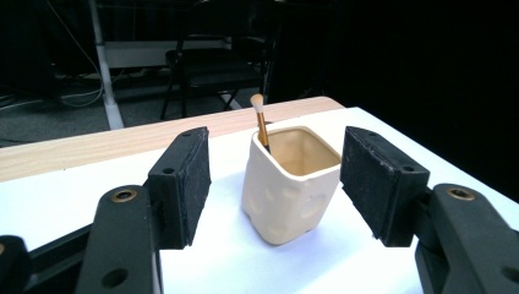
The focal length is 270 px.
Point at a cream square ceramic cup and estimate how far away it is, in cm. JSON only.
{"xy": [290, 181], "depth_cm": 23.7}
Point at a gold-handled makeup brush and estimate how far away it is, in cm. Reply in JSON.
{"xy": [256, 99], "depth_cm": 26.7}
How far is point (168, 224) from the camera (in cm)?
7.8
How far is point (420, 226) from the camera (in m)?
0.07
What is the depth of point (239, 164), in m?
0.41
